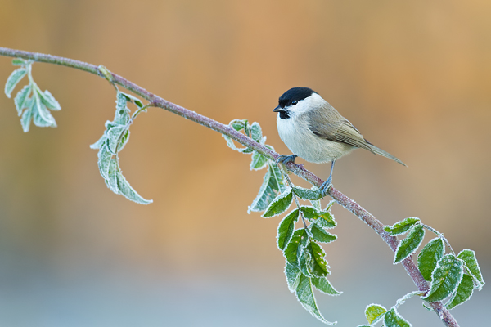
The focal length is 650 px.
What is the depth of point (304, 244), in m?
0.400
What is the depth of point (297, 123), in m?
0.631
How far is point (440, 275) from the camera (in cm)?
37.8
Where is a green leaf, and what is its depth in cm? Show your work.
Location: (268, 189)
Opposite edges: (256, 211), (278, 170)
Apparent span = sqrt((278 - 256)^2 + (211 - 170)^2) = 47 px
Physical span: about 3.3 cm
Distance from the camera = focal length * physical span / apparent span = 650 * 3.3 / 47 = 45.6 cm
